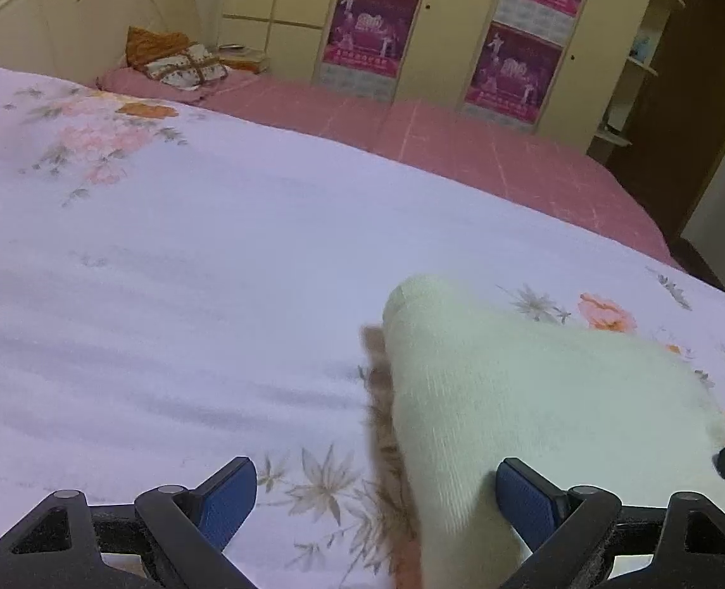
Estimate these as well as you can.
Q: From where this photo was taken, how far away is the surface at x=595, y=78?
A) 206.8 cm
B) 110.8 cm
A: A
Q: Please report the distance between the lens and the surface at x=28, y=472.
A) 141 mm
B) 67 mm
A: A
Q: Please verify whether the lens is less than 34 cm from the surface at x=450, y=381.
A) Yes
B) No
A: A
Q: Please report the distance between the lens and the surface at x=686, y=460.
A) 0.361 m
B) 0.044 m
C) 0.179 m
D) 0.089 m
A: C
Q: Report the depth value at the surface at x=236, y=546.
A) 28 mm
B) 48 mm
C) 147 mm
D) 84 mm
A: C
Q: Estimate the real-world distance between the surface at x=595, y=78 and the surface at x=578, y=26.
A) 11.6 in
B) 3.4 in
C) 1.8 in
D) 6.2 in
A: A
